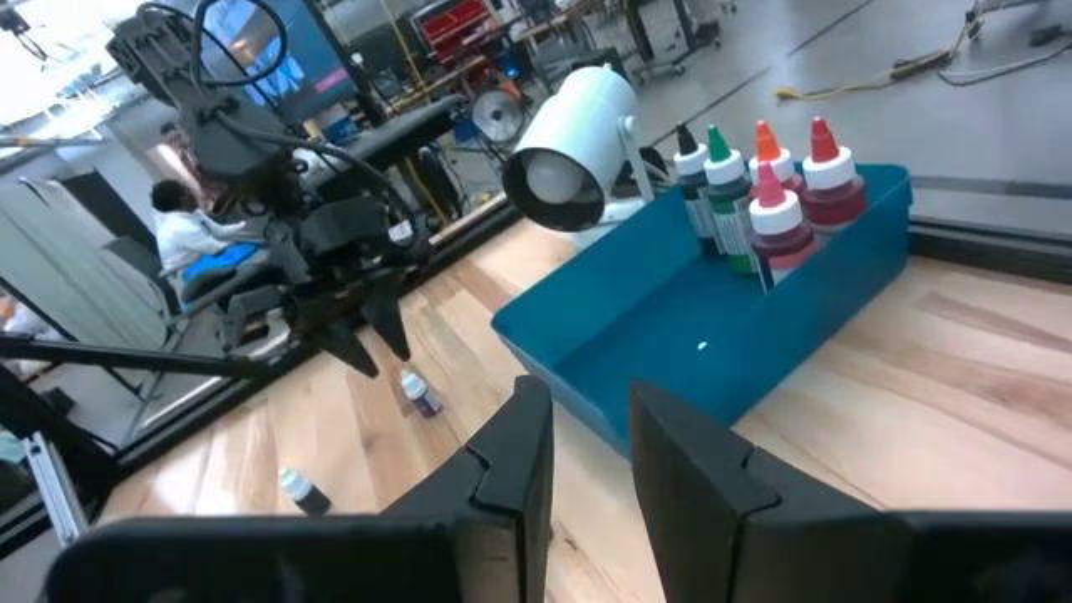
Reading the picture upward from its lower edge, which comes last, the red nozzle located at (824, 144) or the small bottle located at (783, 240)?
the red nozzle
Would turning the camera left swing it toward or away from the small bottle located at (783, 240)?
away from
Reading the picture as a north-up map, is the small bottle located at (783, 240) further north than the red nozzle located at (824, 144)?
no
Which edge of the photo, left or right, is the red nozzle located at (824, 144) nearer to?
right
